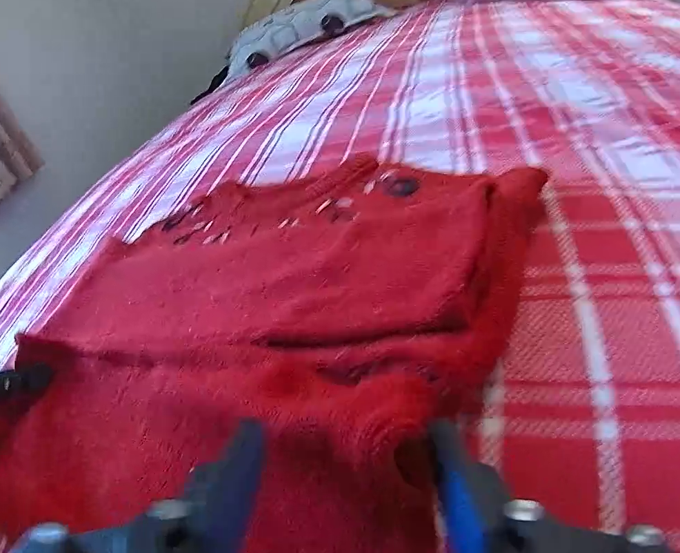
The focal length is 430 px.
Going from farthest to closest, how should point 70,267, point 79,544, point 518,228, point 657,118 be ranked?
1. point 70,267
2. point 657,118
3. point 518,228
4. point 79,544

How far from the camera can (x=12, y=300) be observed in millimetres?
523

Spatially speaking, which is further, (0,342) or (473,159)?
(0,342)

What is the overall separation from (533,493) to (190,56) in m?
2.29

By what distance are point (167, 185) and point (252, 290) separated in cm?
40.7

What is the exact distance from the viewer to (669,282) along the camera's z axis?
0.510 feet

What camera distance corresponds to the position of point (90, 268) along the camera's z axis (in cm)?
37.0

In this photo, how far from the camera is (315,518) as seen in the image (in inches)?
4.97

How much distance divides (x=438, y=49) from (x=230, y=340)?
0.66 meters

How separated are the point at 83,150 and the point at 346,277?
182.3 cm

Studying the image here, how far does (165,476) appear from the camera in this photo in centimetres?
16.4

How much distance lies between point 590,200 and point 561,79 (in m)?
0.27

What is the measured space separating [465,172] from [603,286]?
157 millimetres

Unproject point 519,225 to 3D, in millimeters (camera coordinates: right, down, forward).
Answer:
(92, -28, 206)

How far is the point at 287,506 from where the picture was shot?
13.2 cm

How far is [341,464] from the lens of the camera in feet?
0.43

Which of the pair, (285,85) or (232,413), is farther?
(285,85)

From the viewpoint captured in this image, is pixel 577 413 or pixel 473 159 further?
pixel 473 159

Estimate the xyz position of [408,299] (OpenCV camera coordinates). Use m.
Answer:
(0.028, 0.009, 0.174)

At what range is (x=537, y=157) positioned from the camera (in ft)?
0.93

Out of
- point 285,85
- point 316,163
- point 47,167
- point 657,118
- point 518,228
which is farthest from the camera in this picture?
point 47,167

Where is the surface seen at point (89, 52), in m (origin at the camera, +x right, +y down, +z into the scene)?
(-1.145, -1.070, 1.527)

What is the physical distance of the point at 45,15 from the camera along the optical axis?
1286 millimetres
